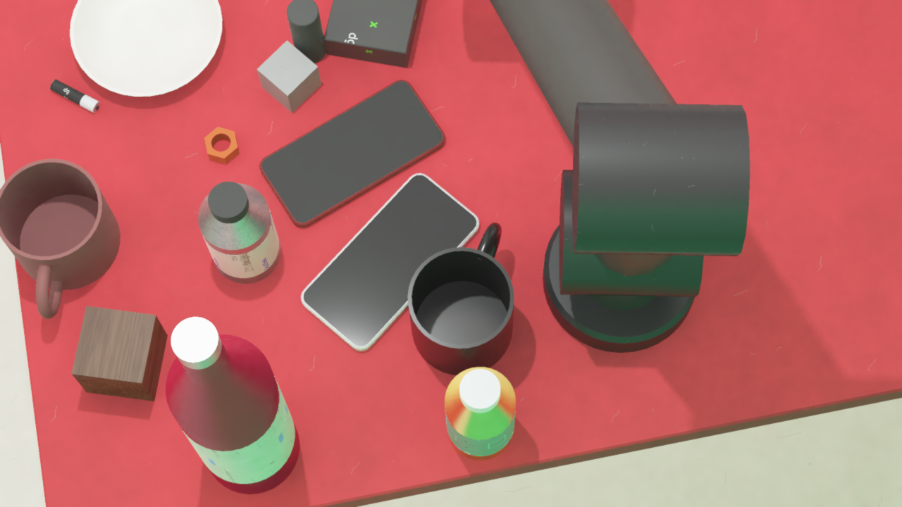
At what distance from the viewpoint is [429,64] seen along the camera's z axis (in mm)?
1544

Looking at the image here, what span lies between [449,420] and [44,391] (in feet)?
1.113

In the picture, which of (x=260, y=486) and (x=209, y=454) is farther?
(x=260, y=486)

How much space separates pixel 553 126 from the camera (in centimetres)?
152.2

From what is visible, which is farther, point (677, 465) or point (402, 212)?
point (677, 465)

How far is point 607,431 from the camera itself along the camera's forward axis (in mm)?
1435

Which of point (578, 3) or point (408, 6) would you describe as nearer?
point (578, 3)

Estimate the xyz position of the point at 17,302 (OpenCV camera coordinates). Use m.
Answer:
(-0.587, 0.066, 2.446)

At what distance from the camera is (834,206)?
149.4cm

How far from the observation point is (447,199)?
4.900ft

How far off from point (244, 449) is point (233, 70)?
0.395m

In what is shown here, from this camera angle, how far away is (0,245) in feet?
8.117

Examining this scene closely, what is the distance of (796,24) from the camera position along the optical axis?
1.550 m

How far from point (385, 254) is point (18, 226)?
30.3 cm

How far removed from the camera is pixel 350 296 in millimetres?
1467

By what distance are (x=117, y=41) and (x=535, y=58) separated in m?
0.470

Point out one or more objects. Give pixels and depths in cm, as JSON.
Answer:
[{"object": "block", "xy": [289, 77], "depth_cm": 150.2}, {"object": "bottle", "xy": [480, 412], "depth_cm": 133.3}]

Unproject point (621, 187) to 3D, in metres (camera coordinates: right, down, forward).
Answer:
(0.103, -0.040, 1.091)
